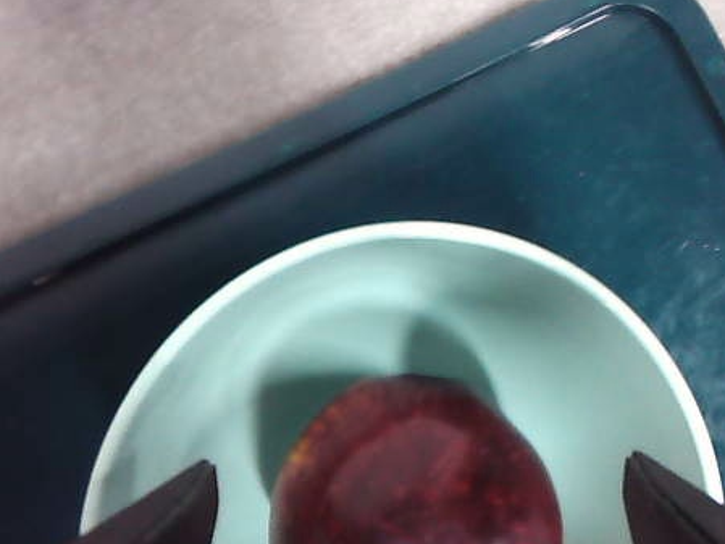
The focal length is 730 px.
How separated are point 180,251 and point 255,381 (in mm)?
39

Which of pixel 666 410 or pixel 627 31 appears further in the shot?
pixel 627 31

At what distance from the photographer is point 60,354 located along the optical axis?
18.6cm

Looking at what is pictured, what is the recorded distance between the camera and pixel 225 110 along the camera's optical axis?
202 millimetres

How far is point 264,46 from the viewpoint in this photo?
0.206 metres

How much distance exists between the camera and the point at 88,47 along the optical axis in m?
0.200

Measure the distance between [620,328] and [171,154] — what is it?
12.2cm

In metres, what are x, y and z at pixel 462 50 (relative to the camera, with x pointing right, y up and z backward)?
(0.028, 0.063, -0.209)

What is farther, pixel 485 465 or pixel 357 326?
pixel 357 326

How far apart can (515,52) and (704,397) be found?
114 millimetres

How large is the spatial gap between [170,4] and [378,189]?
2.90 inches

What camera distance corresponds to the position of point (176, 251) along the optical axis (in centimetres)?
19.3

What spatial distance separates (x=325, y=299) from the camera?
7.29 inches

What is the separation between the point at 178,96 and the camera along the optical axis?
201 millimetres

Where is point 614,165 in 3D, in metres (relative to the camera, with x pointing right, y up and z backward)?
(0.074, 0.031, -0.211)

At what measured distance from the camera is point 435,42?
211mm

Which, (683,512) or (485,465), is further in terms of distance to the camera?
(485,465)
